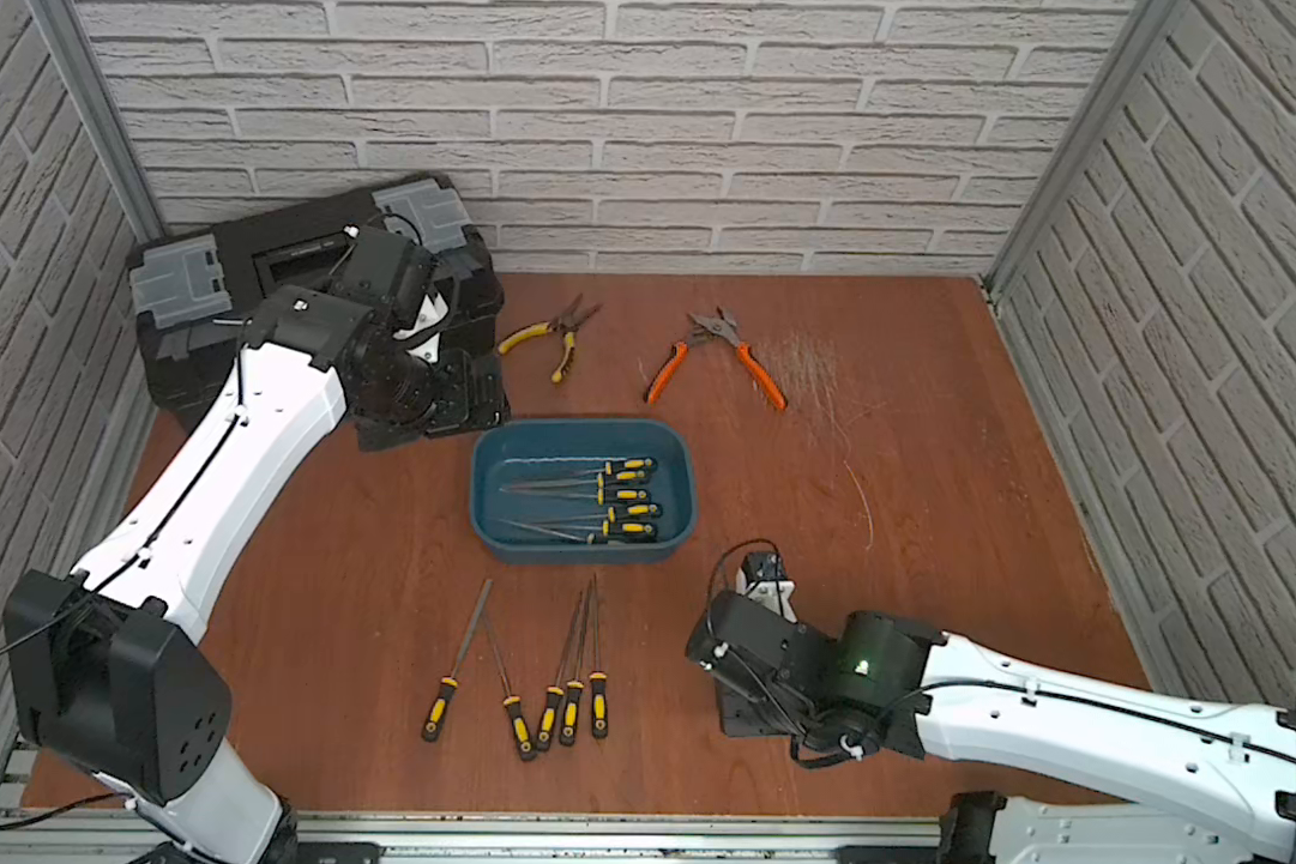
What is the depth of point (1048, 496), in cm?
101.6
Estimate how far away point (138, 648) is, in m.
0.420
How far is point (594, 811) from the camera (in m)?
0.800
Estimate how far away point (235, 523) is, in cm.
48.9
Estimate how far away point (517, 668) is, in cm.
88.1
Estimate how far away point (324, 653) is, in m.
0.893
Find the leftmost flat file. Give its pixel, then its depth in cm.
(435, 718), 84.0 cm
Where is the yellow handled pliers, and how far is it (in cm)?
(568, 320), 117.3 cm
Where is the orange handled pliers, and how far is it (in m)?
(704, 330), 1.163 m
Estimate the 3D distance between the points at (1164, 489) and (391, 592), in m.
0.848
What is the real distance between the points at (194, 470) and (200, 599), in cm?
7.1
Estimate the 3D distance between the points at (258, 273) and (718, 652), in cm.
65.6
